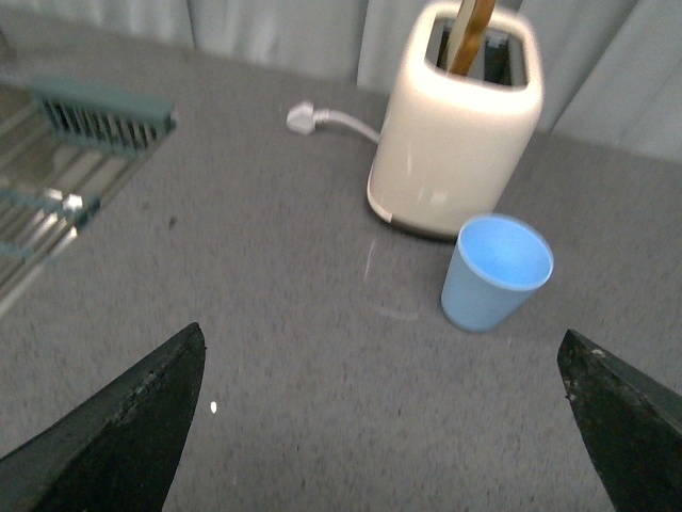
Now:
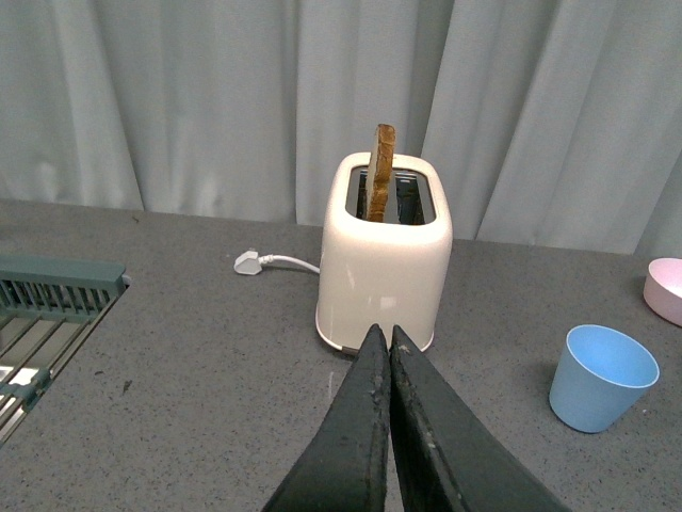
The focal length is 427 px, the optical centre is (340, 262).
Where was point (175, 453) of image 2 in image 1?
[216, 292]
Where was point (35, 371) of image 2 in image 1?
[85, 197]
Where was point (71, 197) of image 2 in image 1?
[119, 22]
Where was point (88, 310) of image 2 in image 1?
[136, 147]
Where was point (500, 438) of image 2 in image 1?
[538, 332]
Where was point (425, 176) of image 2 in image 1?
[520, 38]
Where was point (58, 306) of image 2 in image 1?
[105, 138]
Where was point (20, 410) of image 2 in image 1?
[73, 229]
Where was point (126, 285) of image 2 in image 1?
[174, 126]
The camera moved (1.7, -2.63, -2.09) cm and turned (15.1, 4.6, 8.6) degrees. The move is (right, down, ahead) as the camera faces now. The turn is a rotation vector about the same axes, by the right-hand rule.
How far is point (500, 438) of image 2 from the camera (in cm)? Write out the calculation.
Match in image 1: (538, 332)
Lens distortion: small
Without the rotation = (538, 332) rotated by (-15.1, -4.6, -8.6) degrees = (527, 420)
Parallax in x = 527 - 500 = 27 px
Pixels from centre = 527 - 340 = 187 px
Depth = (focal length * move right - pixels from centre * move ahead) / parallax = (427 * 1.7 - 187 * (-2.09)) / 27 = (725.9 - (-390.83)) / 27 = 1116.73 / 27 = 41.4 cm
